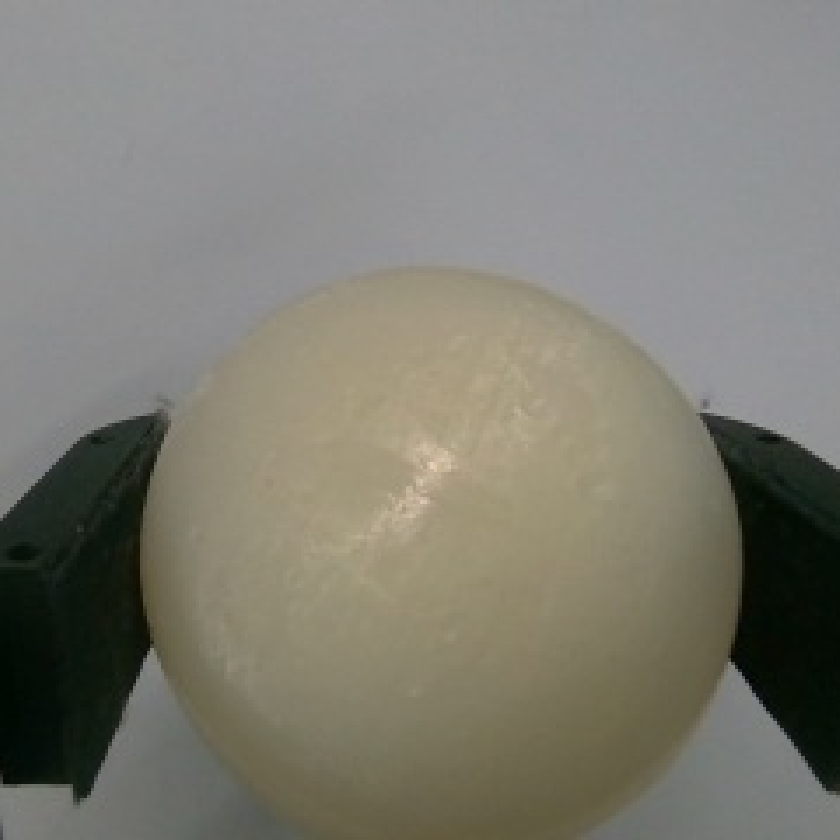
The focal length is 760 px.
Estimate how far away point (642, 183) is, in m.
0.19
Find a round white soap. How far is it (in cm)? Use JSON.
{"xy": [442, 558], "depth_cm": 7.0}
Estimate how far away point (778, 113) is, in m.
0.20
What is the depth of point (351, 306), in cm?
8.4
